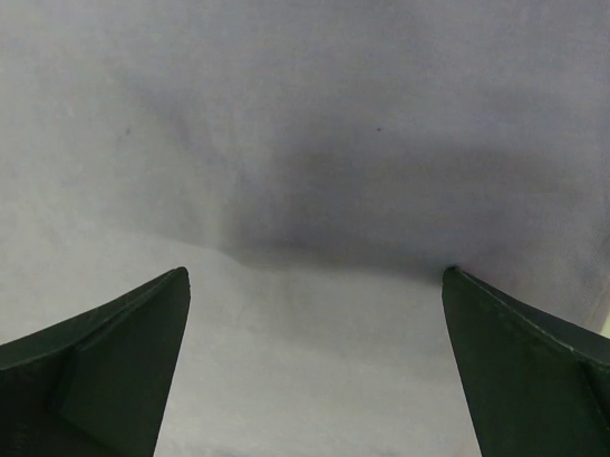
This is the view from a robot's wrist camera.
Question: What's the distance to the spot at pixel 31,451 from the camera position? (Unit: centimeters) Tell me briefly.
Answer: Measured from the camera, the spot at pixel 31,451 is 7.0 cm away.

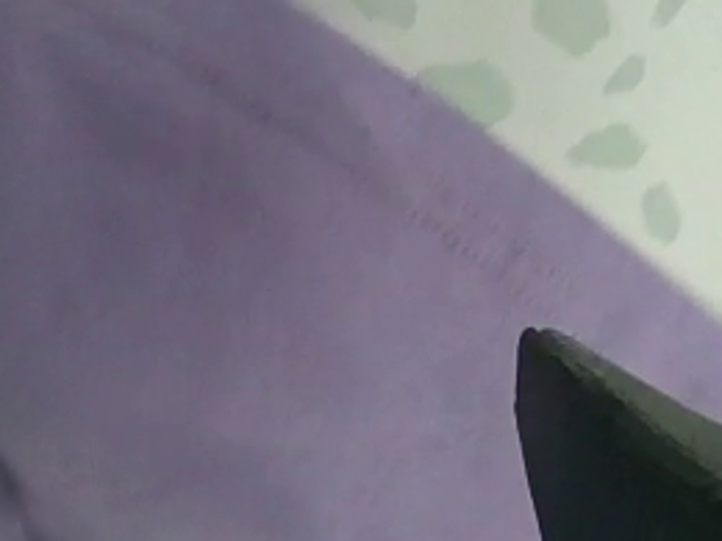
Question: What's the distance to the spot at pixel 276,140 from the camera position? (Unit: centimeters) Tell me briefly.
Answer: Measured from the camera, the spot at pixel 276,140 is 18.1 cm away.

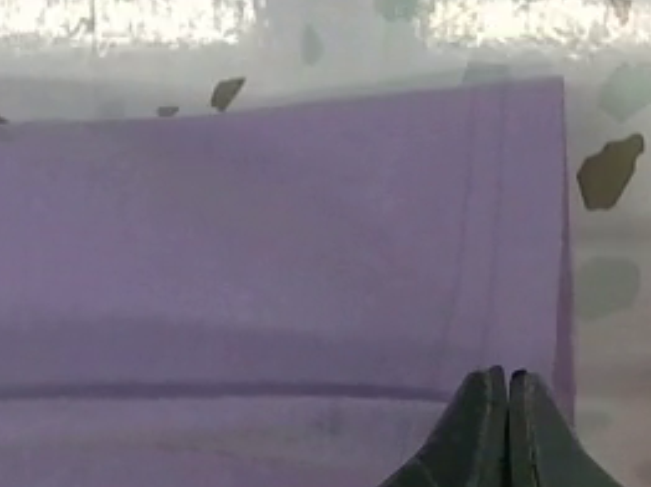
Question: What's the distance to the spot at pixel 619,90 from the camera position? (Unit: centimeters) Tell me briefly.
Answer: Measured from the camera, the spot at pixel 619,90 is 22.0 cm away.

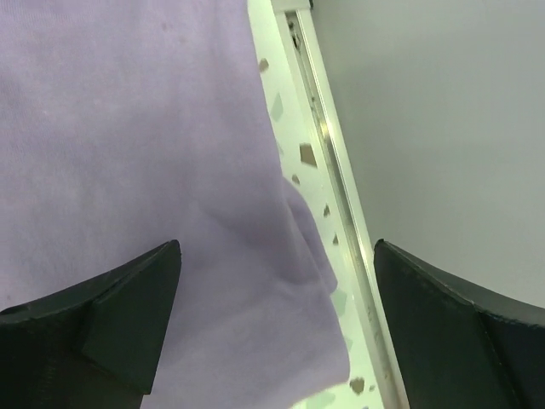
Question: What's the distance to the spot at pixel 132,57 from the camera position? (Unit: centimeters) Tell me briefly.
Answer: Measured from the camera, the spot at pixel 132,57 is 15.8 cm away.

